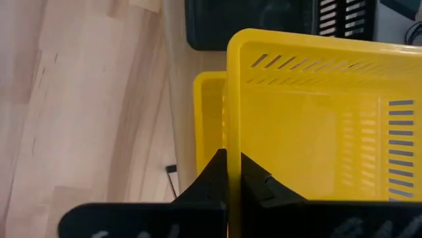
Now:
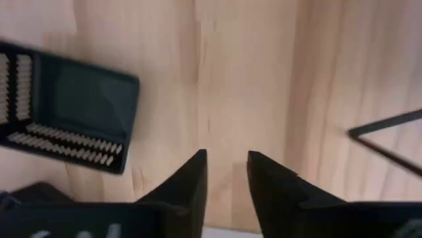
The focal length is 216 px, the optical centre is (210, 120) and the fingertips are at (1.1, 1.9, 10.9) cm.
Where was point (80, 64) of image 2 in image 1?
out of view
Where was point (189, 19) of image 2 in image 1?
[31, 46]
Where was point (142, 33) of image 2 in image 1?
out of view
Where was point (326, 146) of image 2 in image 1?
[147, 179]
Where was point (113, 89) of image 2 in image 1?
out of view
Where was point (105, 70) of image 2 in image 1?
out of view
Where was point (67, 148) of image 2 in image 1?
out of view
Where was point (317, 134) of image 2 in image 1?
[140, 167]
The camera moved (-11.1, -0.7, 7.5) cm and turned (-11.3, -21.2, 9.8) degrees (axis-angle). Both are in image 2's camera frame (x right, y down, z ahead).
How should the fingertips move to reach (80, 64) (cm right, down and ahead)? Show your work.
In image 1: out of view, so can't triangulate
Estimated depth ≈ 24.4 cm
Right of the camera ≈ -14.9 cm
Down from the camera ≈ -6.4 cm
Offset = (right, down, depth) - fingertips = (-14.9, -6.4, 24.4) - (1.1, 1.9, 10.9) = (-16.0, -8.3, 13.5) cm
Would closing now pinch that exact spot? no
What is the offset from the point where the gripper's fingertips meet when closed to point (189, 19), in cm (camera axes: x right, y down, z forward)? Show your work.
In image 1: (31, 46)
Lens distortion: small
Corrected for the turn = (31, 46) rotated by (11.3, 21.2, -9.8) degrees = (120, 38)
Disparity in x = 120 - 189 = -69 px
Pixels from centre = 120 - 210 = -90 px
Depth = (focal length * move right - pixels from centre * move ahead) / disparity = (216 * (-11.1) - (-90) * 7.5) / (-69) = (-2397.6 - (-675)) / (-69) = -1722.6 / (-69) = 25.0 cm
Right of the camera = (x - centre x) * depth / focal length = (189 - 210) * 25.0 / 216 = -2.4 cm
Down from the camera = (y - centre y) * depth / focal length = (19 - 120) * 25.0 / 216 = -11.7 cm
Offset = (right, down, depth) - fingertips = (-2.4, -11.7, 25.0) - (1.1, 1.9, 10.9) = (-3.5, -13.6, 14.1) cm
Would closing now pinch that exact spot? no
